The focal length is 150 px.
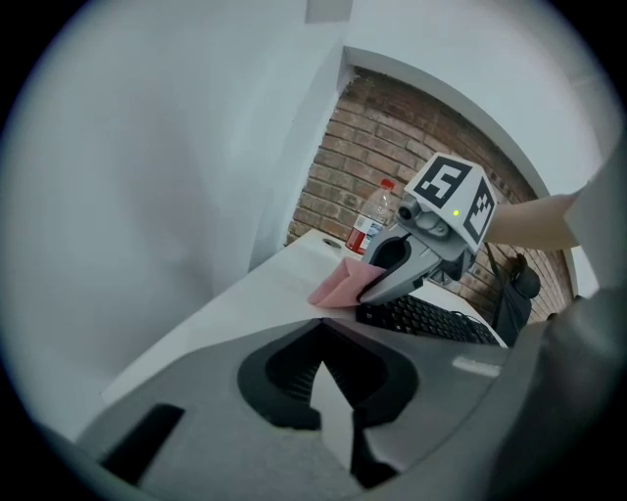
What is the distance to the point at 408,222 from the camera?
0.559 feet

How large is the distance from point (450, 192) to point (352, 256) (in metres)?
0.268

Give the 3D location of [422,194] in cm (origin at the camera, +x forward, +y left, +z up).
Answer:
(14.5, -12.1, 6.2)

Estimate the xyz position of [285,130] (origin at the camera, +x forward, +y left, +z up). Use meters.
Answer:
(0.319, 0.084, 0.305)

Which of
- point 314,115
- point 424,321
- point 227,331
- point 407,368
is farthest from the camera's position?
point 314,115

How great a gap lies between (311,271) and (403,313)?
0.560ft

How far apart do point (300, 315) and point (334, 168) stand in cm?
51.4

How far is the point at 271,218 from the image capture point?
18.62 inches

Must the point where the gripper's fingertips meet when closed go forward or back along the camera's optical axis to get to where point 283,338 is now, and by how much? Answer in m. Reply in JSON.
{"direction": "back", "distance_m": 0.040}

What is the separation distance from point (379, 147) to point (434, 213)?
0.467m

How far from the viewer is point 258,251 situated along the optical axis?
0.478m

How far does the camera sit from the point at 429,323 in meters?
0.193

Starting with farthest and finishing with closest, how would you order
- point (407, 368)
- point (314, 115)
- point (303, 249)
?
point (314, 115) → point (303, 249) → point (407, 368)

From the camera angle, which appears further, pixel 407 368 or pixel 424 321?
pixel 424 321

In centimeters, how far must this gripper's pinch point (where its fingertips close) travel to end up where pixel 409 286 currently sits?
10.7

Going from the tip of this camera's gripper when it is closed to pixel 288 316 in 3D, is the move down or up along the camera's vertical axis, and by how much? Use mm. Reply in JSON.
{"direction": "down", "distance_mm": 25}

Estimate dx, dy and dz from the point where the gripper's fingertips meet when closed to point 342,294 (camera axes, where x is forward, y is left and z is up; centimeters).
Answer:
(6.1, -2.1, -0.1)

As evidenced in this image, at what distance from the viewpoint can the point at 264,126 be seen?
0.294 meters

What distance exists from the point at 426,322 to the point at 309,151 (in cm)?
58.7

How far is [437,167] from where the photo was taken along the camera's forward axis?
0.130 m

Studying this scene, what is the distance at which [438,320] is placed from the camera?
0.208 meters

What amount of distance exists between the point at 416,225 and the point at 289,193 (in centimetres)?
44.4

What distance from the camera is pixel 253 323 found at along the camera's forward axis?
5.24 inches

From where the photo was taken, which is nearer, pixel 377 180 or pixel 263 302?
pixel 263 302

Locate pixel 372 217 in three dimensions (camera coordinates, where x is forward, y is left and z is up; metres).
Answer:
(0.329, -0.127, 0.071)

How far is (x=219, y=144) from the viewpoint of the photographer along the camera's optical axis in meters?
0.273

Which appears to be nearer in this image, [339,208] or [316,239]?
[316,239]
